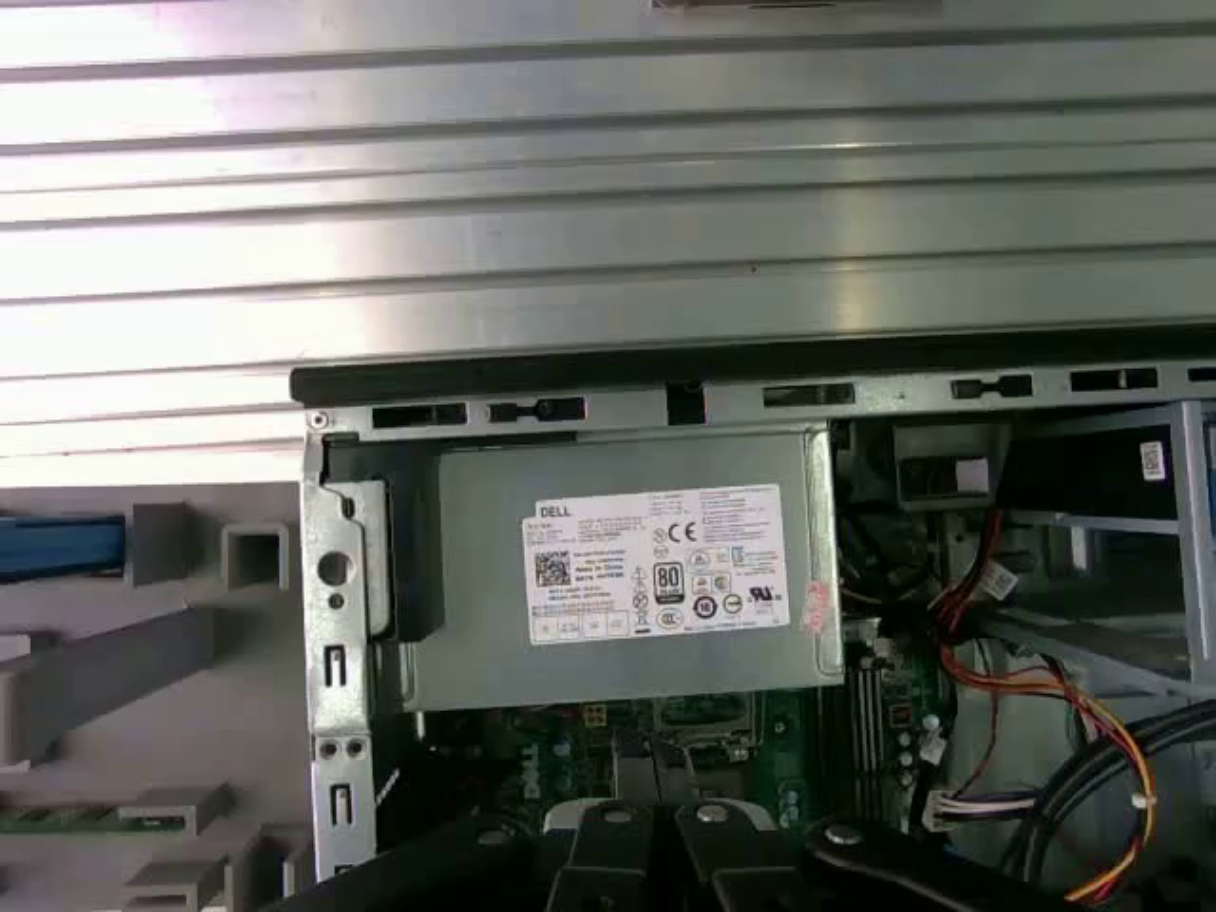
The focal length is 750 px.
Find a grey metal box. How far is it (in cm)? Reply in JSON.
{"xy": [479, 660], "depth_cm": 22.0}
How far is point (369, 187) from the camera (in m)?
0.382
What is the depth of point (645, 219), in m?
0.385
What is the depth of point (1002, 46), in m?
0.391
